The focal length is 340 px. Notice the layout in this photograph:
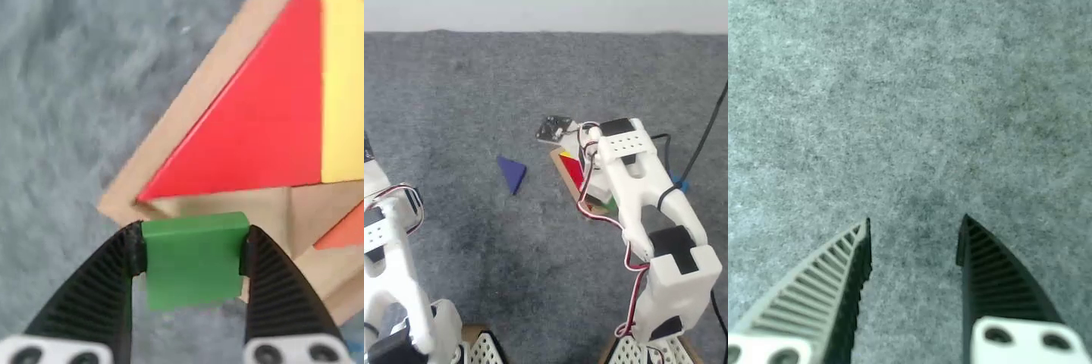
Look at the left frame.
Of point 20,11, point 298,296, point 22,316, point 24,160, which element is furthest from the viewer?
point 22,316

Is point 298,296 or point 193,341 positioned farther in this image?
point 193,341

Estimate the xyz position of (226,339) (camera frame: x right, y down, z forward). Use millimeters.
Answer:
(23, 81, 175)

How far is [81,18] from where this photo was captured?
11.4 cm

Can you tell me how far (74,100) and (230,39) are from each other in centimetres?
5.9

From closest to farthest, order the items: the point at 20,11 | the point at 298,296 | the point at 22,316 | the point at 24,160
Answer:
the point at 298,296 < the point at 20,11 < the point at 24,160 < the point at 22,316

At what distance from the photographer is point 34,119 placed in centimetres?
13.0

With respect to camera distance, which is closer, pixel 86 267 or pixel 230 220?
pixel 86 267

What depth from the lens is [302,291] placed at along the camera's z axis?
0.300 ft

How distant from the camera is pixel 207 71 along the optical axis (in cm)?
11.1

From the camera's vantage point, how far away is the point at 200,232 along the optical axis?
11.6 centimetres

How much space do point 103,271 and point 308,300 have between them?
5.7 cm

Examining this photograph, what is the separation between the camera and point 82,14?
113 mm

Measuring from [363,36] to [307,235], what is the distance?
7.4 cm

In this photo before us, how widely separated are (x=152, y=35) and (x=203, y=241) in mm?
71

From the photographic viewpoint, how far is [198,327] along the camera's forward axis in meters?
0.172

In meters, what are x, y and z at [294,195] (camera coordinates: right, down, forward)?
(0.043, 0.005, 0.127)

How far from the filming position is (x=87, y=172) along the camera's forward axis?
138 millimetres

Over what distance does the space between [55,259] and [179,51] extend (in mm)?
104

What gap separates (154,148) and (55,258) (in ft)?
0.240

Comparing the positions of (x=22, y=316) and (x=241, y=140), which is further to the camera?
(x=22, y=316)

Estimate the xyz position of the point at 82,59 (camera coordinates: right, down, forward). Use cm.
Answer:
(-3.4, -4.2, 12.0)

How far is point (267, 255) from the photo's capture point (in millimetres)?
107
